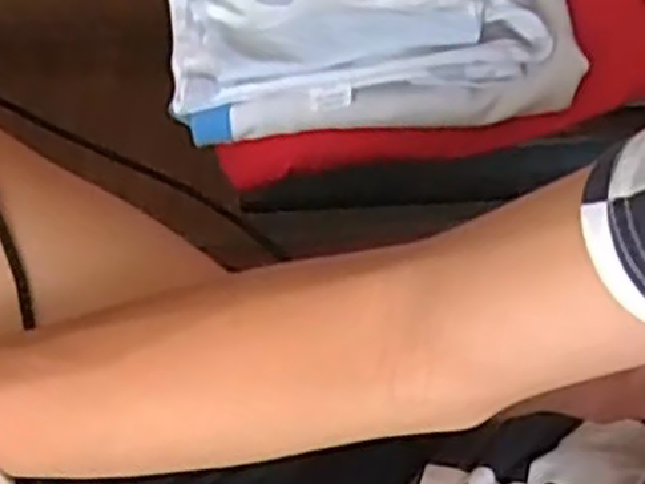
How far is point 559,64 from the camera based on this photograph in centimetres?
60.4

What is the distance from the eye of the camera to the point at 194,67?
23.65 inches

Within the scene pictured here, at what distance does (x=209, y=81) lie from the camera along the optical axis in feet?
1.939

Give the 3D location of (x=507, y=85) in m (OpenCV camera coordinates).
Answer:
(0.109, -0.092, 0.605)

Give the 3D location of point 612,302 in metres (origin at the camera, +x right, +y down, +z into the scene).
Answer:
(0.090, 0.019, 0.315)

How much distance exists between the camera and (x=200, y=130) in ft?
1.985

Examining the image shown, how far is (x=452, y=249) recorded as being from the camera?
0.358 m

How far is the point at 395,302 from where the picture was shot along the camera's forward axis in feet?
1.214

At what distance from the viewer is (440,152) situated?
63.1 centimetres

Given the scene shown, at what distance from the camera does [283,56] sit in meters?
0.588

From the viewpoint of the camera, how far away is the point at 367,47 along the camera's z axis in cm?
58.8
